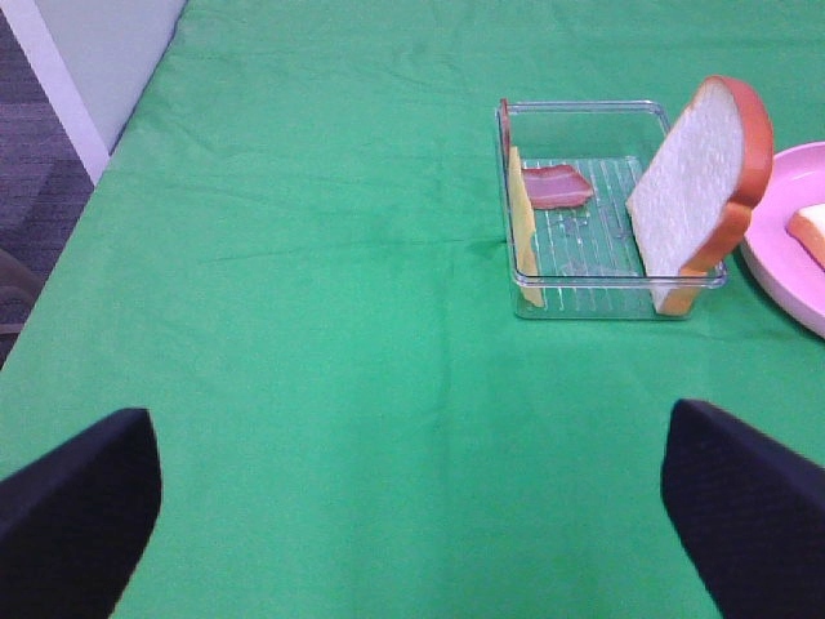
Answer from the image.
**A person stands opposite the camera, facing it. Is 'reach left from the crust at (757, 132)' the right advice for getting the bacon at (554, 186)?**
no

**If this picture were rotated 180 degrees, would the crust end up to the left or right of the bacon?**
left

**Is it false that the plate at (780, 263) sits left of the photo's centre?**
yes

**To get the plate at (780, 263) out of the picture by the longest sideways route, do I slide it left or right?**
left

